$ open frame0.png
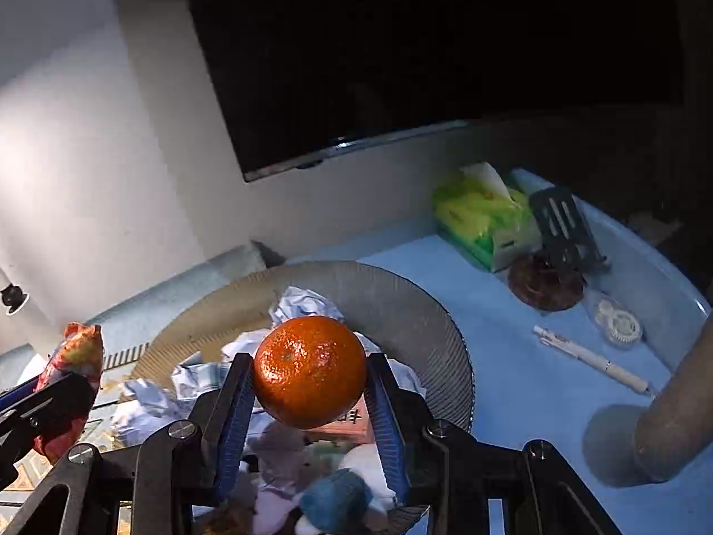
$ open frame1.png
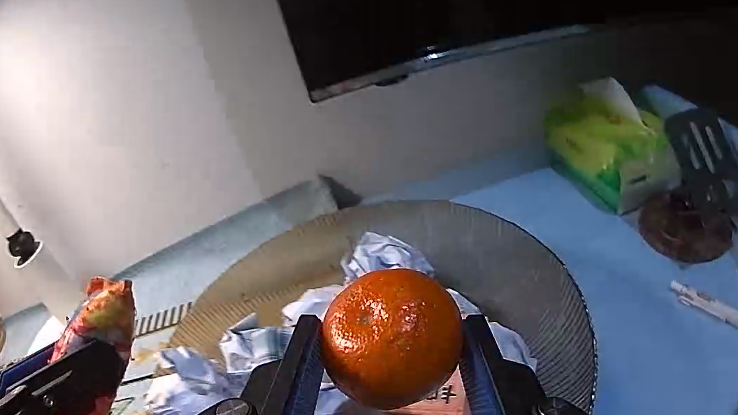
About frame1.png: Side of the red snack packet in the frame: left.
